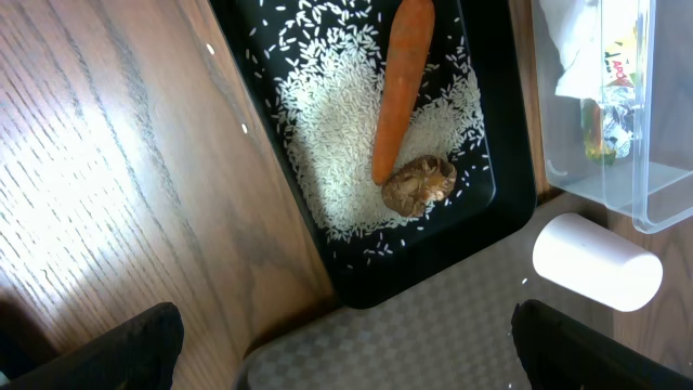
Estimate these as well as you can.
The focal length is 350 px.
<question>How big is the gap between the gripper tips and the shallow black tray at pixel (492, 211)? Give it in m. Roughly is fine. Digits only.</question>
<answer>0.27</answer>
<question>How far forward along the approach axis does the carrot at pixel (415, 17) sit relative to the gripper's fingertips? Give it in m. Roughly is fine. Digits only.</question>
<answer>0.19</answer>
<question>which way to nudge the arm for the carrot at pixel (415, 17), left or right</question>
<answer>right</answer>
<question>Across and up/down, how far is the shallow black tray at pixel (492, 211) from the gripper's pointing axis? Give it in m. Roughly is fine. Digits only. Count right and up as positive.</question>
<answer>[0.13, -0.09]</answer>
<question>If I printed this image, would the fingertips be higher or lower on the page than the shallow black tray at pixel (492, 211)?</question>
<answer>lower</answer>
